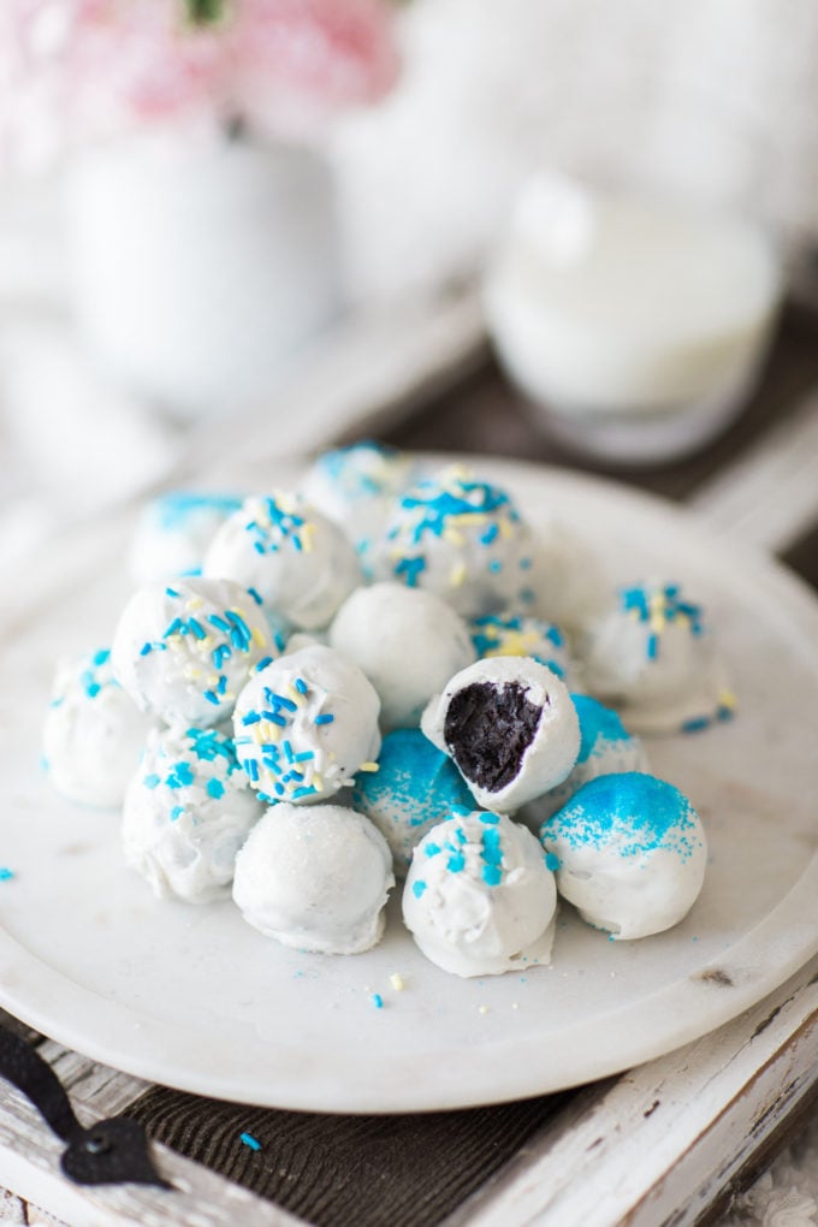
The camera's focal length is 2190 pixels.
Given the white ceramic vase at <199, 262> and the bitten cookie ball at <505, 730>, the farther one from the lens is the white ceramic vase.
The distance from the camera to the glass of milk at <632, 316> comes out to 26.1 in.
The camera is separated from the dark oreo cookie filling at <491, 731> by 18.3 in.
